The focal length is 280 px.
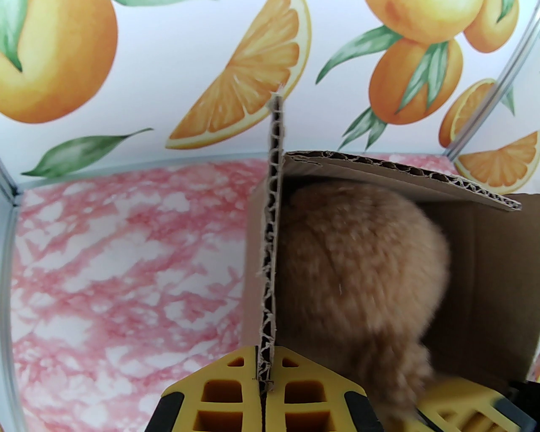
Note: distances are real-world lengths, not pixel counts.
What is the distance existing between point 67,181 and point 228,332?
1.339ft

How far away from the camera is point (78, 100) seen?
0.351 m

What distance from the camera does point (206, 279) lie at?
0.411 metres

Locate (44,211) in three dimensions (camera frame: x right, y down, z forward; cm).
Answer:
(-40.2, -1.1, 40.4)

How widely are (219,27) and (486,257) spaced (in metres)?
0.405

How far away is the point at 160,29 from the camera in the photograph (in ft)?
0.999

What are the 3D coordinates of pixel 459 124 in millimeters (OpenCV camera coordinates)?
(566, -268, 630)

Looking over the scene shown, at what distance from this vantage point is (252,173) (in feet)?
1.743

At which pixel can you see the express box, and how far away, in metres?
[485,270], 0.132 metres

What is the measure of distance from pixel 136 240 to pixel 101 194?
0.400ft

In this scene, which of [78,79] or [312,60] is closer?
[78,79]

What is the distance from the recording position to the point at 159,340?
1.147 feet

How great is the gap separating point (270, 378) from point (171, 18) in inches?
15.99

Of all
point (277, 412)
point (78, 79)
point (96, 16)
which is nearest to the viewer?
point (277, 412)

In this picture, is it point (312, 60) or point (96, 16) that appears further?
point (312, 60)

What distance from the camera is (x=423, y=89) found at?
0.502 meters

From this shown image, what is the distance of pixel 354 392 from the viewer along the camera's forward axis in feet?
0.195

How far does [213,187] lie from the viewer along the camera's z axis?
49.8 centimetres
